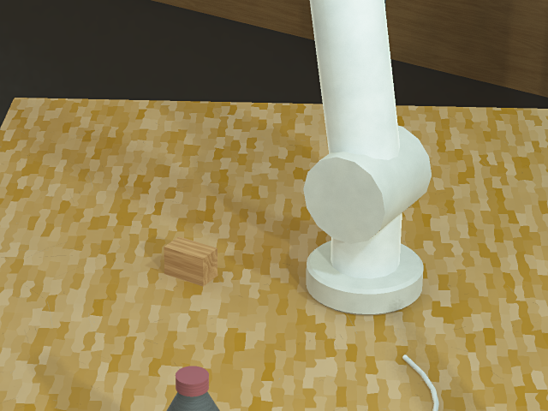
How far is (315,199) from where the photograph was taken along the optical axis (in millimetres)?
1809

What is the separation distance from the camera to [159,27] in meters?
4.696

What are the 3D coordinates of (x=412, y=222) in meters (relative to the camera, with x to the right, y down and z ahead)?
(0.180, 0.022, 2.048)

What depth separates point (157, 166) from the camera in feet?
7.188

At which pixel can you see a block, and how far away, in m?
(190, 261), 1.889 m

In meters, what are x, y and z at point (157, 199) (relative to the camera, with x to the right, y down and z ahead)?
(-0.156, -0.009, 2.101)

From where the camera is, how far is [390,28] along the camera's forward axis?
445.0cm

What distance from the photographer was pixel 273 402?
1674 mm

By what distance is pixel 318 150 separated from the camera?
224.3 centimetres

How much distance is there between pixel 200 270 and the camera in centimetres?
188.5

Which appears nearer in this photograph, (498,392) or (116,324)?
(498,392)

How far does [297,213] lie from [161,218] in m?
0.178

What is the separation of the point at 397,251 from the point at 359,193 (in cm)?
11.7

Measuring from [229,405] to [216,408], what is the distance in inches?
9.89

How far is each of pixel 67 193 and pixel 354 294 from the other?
485mm

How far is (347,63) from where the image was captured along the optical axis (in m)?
1.736

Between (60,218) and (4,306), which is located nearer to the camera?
(4,306)

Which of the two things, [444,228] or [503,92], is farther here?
[503,92]
